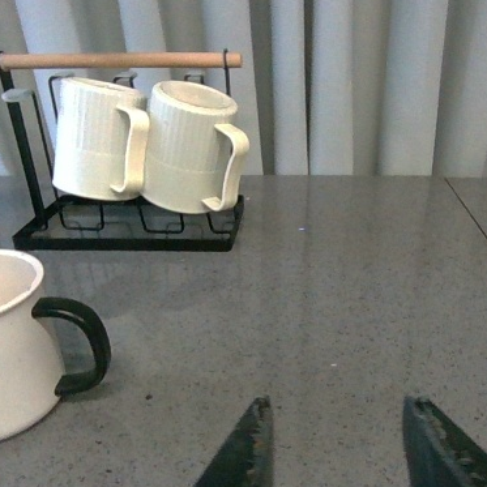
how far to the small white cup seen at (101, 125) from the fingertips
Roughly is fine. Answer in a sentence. It measures 39 cm.
